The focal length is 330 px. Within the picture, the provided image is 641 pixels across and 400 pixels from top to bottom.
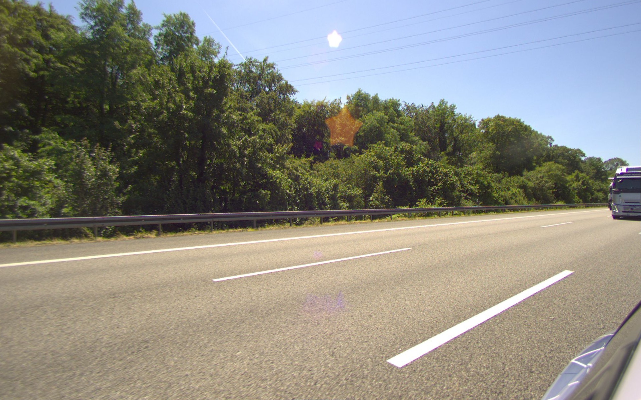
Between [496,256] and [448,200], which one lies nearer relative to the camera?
[496,256]

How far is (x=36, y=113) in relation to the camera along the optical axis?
114ft

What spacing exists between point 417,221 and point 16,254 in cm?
1674

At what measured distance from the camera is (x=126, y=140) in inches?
637

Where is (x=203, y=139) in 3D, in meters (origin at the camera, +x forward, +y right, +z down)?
(18.36, -6.25, -3.05)

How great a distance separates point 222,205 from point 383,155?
16555 mm

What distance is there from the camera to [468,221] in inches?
751

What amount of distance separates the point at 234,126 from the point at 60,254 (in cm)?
1256

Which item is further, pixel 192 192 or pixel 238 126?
pixel 238 126

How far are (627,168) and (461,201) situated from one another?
1195 cm

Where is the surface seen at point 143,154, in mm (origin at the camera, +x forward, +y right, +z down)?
(15858, -8263, -1917)

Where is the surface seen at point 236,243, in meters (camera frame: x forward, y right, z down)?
(9.97, -2.40, 1.36)

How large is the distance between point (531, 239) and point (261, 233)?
9629 mm

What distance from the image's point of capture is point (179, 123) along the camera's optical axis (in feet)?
53.8

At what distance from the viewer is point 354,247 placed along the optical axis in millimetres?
9370

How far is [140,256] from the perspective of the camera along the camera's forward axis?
771 cm

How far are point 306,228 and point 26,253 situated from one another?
9.26 m

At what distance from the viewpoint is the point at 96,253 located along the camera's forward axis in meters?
8.12

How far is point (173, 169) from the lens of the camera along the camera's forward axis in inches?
676

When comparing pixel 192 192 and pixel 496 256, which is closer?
pixel 496 256

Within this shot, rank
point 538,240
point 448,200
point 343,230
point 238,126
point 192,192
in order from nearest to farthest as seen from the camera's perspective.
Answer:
point 538,240 < point 343,230 < point 192,192 < point 238,126 < point 448,200

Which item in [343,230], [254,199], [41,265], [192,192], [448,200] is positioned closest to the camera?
[41,265]

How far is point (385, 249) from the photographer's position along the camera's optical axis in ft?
29.5
